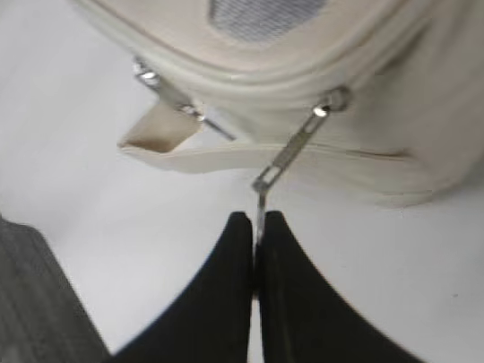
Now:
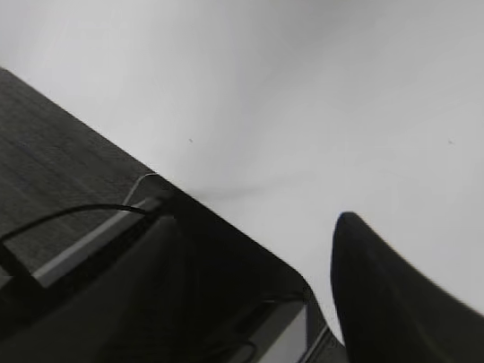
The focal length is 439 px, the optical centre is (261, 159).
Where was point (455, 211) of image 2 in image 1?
out of view
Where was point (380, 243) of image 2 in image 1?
on the gripper
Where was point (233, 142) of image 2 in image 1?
hidden
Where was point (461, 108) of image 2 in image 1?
out of view
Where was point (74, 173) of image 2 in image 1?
hidden
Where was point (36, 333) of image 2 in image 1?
on the gripper
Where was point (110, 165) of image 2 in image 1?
hidden
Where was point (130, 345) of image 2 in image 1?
on the gripper
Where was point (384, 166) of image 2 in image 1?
out of view
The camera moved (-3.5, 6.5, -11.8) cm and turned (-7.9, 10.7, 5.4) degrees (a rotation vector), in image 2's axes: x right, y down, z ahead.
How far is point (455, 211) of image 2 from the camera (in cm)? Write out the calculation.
In image 1: out of view, so can't triangulate
Estimated depth ≈ 28.9 cm
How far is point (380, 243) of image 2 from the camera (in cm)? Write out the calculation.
In image 1: it moves with the camera, so can't triangulate
Estimated depth ≈ 10.0 cm
